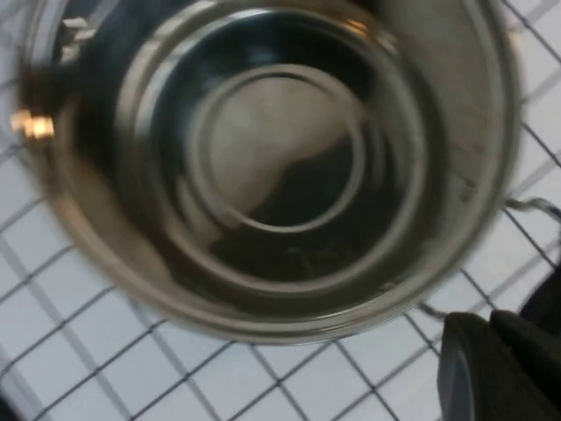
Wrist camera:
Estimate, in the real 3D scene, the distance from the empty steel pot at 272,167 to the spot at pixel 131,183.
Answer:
Roughly 96 mm.
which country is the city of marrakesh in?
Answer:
morocco
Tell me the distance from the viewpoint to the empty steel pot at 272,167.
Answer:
Roughly 369 mm.
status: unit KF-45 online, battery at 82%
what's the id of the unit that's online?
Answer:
The unit's id is KF-45.
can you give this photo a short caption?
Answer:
A shiny metal bowl or pot seen from above on a white surface with a dark grid pattern.
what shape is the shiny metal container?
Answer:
It's round.
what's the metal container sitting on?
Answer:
a white surface with dark grid lines
